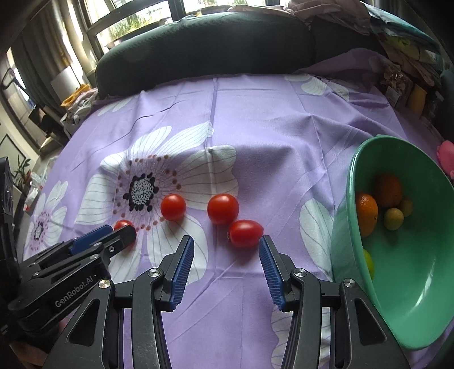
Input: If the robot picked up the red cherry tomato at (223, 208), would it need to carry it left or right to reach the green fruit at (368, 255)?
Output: right
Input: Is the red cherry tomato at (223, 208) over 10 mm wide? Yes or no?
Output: yes
